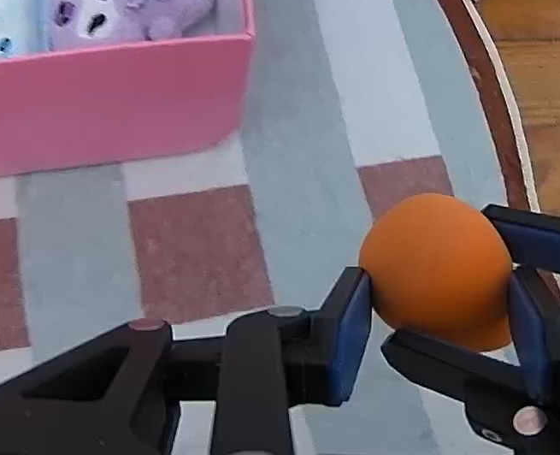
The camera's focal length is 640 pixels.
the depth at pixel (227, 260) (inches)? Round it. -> 13
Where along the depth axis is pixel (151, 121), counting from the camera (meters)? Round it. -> 0.31
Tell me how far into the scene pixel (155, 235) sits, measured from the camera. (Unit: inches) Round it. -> 13
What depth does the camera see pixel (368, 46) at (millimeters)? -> 395
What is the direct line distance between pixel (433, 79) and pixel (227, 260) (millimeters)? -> 178
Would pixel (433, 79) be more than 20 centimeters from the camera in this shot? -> yes
